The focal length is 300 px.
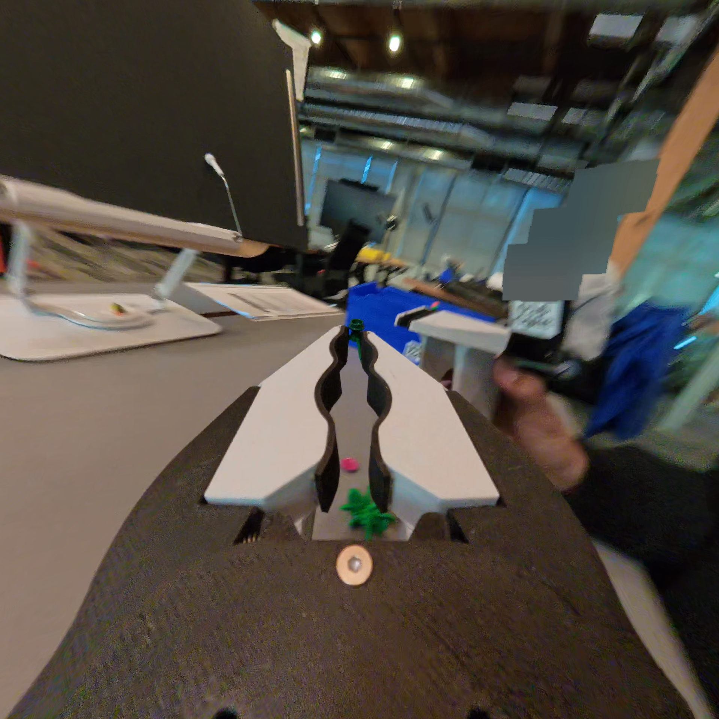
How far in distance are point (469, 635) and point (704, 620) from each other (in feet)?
0.952

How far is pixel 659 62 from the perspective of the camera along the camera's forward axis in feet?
7.276

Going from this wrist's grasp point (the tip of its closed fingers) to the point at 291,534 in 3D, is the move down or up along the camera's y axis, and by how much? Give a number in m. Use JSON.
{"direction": "down", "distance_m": 0.048}

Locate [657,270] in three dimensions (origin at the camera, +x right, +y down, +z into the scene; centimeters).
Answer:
(441.9, -132.1, 448.0)

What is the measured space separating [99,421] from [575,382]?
6.654 feet

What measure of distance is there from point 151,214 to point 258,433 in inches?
12.53

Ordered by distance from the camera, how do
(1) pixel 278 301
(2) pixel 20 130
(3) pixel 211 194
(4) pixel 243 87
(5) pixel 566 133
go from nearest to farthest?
(2) pixel 20 130
(3) pixel 211 194
(4) pixel 243 87
(1) pixel 278 301
(5) pixel 566 133

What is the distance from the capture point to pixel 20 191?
21.9 centimetres

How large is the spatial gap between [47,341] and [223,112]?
31.9 centimetres

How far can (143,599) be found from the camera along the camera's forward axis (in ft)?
0.162

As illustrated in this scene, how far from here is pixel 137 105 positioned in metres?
0.289

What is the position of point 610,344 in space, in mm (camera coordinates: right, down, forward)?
(1424, -84, 1711)

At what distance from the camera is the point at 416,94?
3941 millimetres

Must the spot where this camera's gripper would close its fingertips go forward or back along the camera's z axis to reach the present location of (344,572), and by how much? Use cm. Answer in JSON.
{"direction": "back", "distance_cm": 10.2}

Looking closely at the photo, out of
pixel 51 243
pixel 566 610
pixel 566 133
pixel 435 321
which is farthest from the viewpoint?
pixel 566 133

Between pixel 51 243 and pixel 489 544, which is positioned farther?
pixel 51 243

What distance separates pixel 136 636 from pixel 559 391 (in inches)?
80.29

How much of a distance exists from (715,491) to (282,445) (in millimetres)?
378

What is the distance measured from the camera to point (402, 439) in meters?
0.078

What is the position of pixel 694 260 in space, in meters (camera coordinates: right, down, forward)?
(4.761, -1.408, 4.287)

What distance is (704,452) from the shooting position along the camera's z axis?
106.70 inches

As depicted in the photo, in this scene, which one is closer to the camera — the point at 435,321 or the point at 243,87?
the point at 435,321

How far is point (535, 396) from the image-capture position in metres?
0.208

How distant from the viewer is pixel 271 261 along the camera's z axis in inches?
108.25

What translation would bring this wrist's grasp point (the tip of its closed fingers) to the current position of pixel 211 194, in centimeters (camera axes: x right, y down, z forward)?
(-17.3, -17.9, 20.0)

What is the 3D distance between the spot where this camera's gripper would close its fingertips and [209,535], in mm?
110

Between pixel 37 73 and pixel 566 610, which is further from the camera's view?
pixel 37 73
